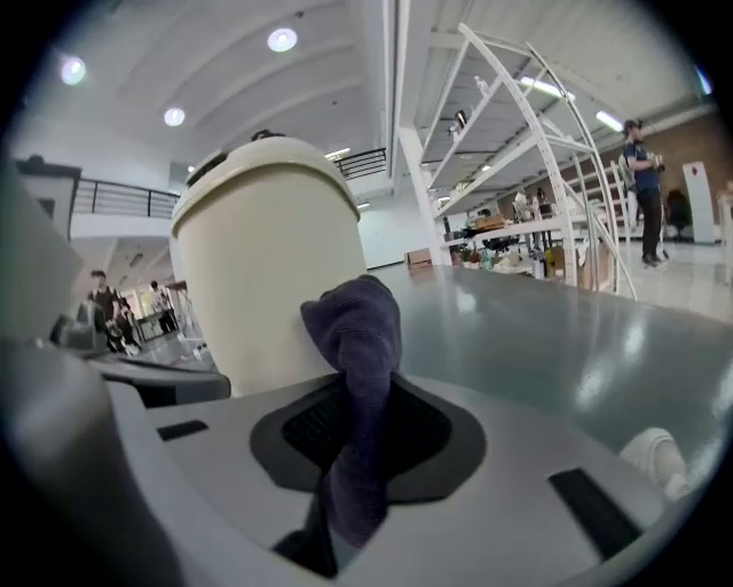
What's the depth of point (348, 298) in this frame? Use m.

Roughly 0.10 m

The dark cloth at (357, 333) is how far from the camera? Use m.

Roughly 0.09 m

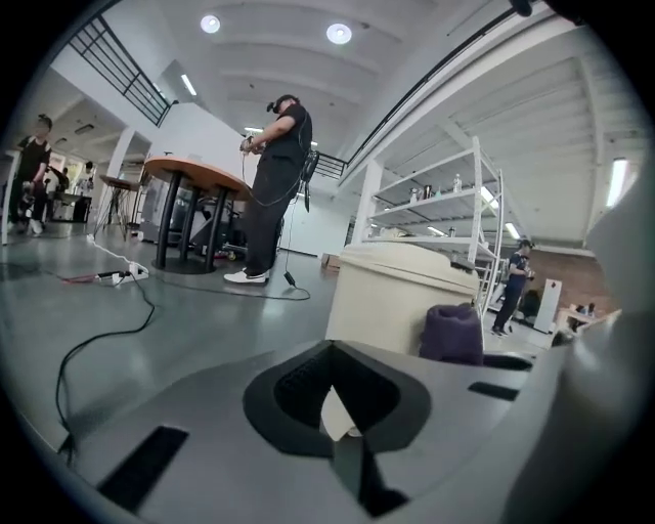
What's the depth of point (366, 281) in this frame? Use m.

Roughly 0.23 m

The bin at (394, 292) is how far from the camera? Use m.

Roughly 0.19 m

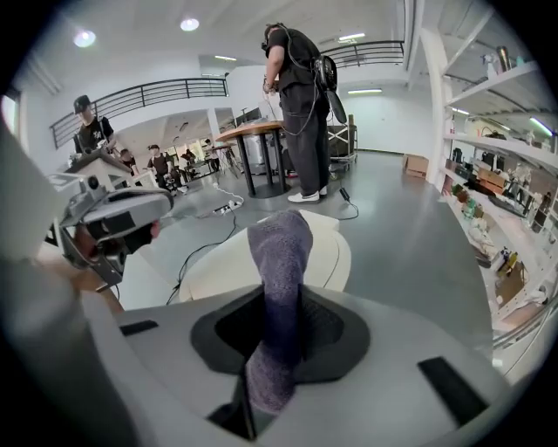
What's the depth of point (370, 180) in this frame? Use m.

Roughly 1.55 m

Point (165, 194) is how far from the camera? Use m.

Roughly 0.12 m

